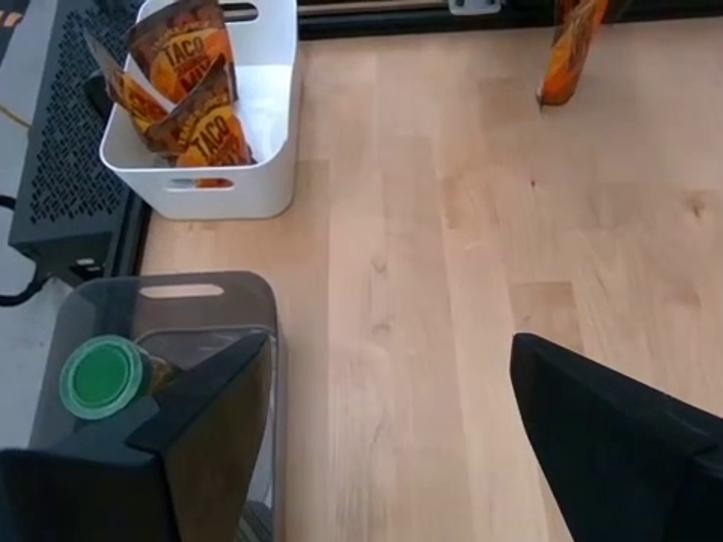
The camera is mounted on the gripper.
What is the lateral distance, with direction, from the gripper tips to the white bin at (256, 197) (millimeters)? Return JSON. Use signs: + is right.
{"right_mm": -84}
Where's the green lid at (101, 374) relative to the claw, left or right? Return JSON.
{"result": "left"}
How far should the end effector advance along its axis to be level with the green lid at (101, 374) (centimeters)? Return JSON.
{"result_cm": 12.4}
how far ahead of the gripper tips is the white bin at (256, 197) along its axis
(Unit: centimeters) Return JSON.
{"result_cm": 28.6}
